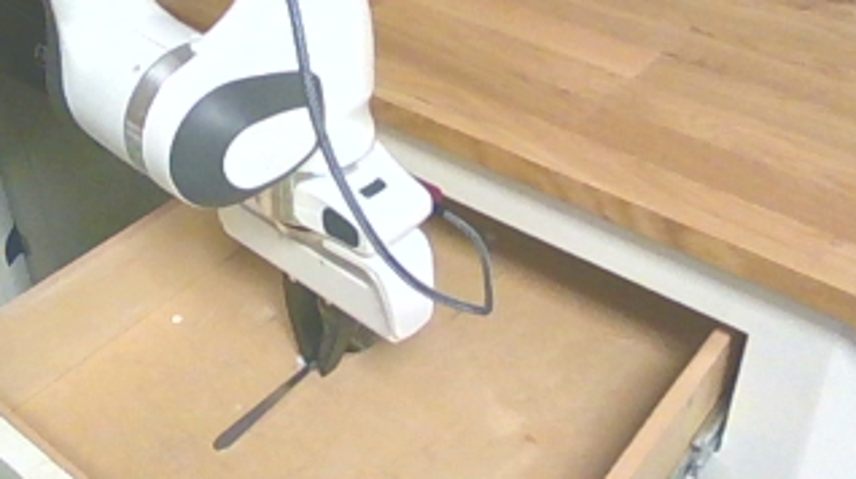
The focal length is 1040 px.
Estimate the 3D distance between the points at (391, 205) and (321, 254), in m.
0.080
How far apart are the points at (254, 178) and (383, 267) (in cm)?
12.5
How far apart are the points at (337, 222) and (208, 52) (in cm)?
14.8
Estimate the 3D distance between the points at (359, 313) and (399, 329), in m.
0.038
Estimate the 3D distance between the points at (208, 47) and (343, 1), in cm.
9.0
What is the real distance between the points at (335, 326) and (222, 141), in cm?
26.0
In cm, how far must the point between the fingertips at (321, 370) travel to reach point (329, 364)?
1.7
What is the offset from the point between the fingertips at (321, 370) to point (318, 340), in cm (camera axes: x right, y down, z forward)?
-0.1, -3.2, -3.5
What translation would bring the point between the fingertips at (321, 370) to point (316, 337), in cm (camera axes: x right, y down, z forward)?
-0.3, -3.3, -3.4
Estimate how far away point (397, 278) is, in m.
0.696
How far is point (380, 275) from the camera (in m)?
0.690
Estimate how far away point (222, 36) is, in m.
0.627
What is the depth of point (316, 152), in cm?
64.9
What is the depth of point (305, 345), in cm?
82.1
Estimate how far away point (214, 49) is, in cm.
62.4
